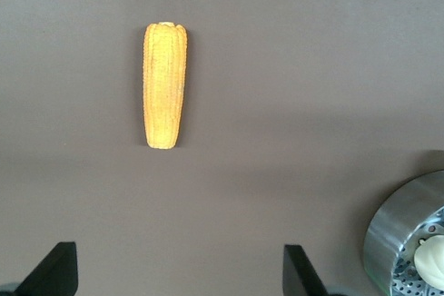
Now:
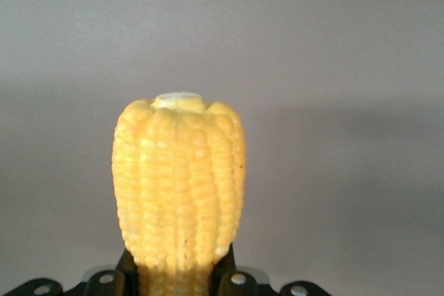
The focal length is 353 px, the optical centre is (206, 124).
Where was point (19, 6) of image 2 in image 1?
out of view
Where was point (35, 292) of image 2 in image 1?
on the gripper
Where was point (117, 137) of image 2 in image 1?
moved
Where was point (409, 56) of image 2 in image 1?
out of view
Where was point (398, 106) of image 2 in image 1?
[168, 1]
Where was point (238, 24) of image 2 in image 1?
out of view
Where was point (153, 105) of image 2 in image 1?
moved
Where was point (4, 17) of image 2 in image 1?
out of view
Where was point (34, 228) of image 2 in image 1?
out of view
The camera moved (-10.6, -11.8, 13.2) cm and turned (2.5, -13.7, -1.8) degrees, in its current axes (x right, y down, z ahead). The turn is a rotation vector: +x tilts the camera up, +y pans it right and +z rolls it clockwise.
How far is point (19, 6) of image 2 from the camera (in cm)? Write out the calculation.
Match in image 1: out of view, so can't triangulate
Depth ≈ 35.5 cm
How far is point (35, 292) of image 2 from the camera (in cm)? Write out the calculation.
Match in image 1: it moves with the camera, so can't triangulate
Depth ≈ 10.7 cm
